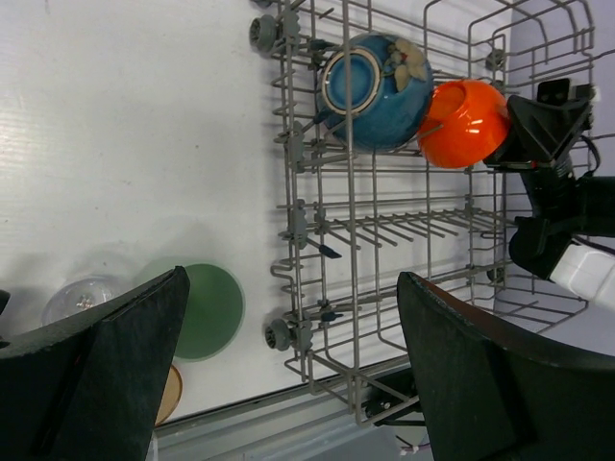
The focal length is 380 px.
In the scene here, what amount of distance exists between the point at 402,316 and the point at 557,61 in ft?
2.55

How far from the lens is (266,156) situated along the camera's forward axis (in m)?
0.42

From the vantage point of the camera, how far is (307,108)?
44.4cm

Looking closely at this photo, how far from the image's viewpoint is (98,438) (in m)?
0.09

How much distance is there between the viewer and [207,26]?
37.5 centimetres

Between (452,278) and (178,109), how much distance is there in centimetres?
48.0

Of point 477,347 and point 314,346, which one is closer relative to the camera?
point 477,347

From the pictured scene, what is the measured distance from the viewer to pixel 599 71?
641mm

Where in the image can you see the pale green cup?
(207, 309)

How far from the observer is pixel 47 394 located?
70 millimetres

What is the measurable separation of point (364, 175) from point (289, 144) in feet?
0.55

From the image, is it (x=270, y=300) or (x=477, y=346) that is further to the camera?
(x=270, y=300)

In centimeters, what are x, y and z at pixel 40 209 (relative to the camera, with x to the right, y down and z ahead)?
(-21.9, -1.9, 30.7)

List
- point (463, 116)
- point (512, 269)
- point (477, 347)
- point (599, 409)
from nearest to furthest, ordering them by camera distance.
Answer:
point (599, 409) → point (477, 347) → point (463, 116) → point (512, 269)

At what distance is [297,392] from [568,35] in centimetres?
77.2

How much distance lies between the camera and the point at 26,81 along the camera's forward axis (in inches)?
11.68

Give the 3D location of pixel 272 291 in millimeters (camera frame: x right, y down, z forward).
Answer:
(-39, 68, 441)

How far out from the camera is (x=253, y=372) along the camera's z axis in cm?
43.5
